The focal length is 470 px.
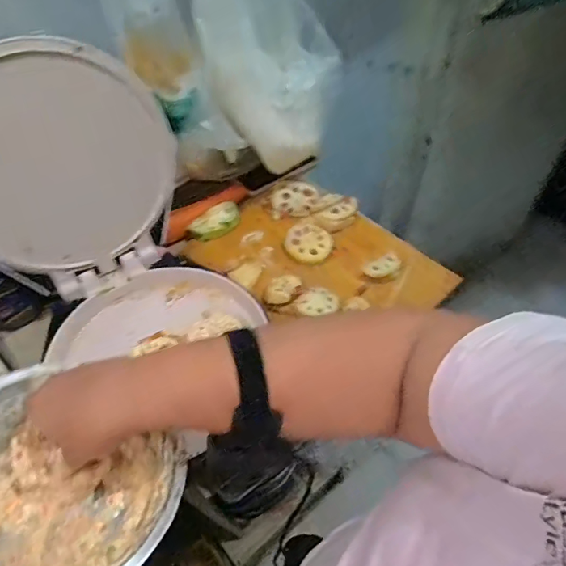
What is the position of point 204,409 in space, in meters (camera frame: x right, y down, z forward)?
(-0.057, 0.092, 0.341)

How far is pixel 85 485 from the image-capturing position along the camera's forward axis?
0.412 metres

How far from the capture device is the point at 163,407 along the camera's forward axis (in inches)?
13.45

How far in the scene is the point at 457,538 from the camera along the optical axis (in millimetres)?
270

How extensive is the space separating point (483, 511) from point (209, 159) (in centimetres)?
58.5

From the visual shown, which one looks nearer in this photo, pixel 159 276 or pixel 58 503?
pixel 58 503

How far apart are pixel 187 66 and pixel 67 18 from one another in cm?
15.4

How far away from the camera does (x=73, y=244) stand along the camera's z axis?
2.014ft

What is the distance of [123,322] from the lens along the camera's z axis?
63.1 centimetres

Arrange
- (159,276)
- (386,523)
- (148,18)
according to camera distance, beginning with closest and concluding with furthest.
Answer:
(386,523) < (148,18) < (159,276)

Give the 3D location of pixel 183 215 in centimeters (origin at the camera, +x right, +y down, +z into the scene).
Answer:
(-16.3, -11.0, 76.2)

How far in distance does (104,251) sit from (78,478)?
0.318 metres

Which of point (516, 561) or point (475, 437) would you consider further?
point (475, 437)

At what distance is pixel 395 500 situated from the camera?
1.166 ft

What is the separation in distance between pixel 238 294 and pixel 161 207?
6.40 inches

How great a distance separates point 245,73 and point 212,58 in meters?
0.056

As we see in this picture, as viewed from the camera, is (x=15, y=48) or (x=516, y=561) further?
(x=15, y=48)

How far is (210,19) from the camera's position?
614 mm

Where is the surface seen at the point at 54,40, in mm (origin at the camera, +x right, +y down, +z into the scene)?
(-241, -256, 492)

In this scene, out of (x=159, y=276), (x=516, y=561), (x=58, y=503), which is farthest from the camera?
(x=159, y=276)

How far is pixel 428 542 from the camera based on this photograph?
291 mm

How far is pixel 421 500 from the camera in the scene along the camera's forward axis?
1.074 feet

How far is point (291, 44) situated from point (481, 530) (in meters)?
0.606
